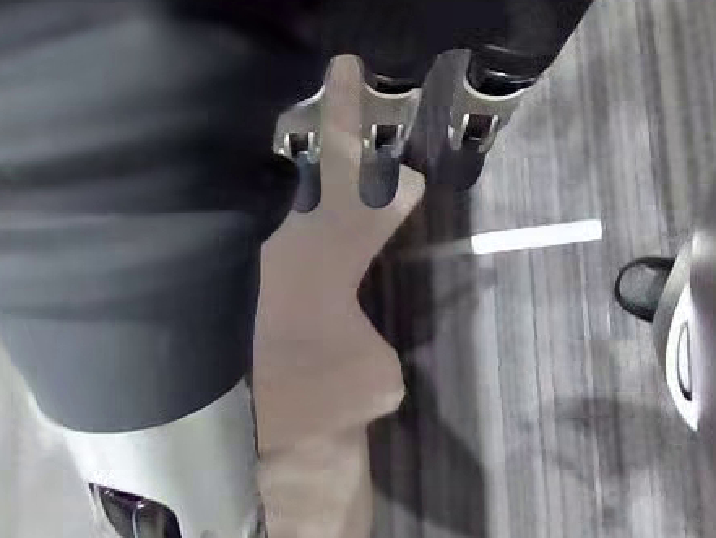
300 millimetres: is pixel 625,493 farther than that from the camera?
Yes
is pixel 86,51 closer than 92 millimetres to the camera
Yes
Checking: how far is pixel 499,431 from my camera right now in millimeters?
654 millimetres, roughly.
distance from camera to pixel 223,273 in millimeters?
Maybe 60 millimetres.
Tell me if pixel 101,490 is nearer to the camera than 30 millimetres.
No
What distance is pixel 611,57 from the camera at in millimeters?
It's roughly 664 millimetres from the lens.
